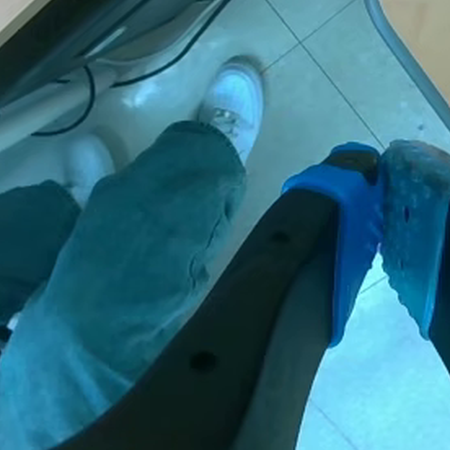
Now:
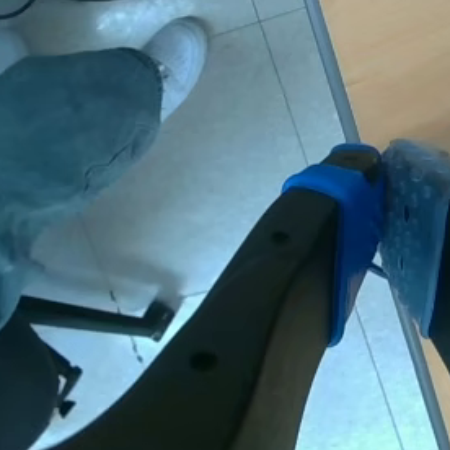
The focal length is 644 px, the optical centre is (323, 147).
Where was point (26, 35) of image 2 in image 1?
[97, 129]
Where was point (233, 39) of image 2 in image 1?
[282, 67]
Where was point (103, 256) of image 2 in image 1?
hidden
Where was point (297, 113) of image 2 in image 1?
[365, 114]
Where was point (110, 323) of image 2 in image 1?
hidden
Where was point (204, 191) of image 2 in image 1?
hidden
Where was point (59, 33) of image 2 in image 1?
[124, 117]
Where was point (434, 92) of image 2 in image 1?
out of view
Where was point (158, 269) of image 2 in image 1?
hidden
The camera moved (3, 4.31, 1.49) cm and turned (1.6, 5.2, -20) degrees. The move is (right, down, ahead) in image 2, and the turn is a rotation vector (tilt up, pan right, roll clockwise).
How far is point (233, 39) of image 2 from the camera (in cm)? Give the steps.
Same point in image 1: (282, 67)
Lens distortion: small
Without the rotation = (282, 67) rotated by (-1.6, -5.2, 20) degrees = (251, 65)
Disparity in y = 65 - 39 = 26 px
Pixels from centre = 65 - 147 = -82 px
Depth = (focal length · move down - pixels from centre · move ahead) / disparity = (644 · 4.31 - (-82) · 1.49) / 26 = (2775.64 - (-122.18)) / 26 = 2897.82 / 26 = 111.5 cm
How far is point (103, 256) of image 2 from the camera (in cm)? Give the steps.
Same point in image 1: hidden, so can't triangulate
Depth by eye ≈ 125.3 cm
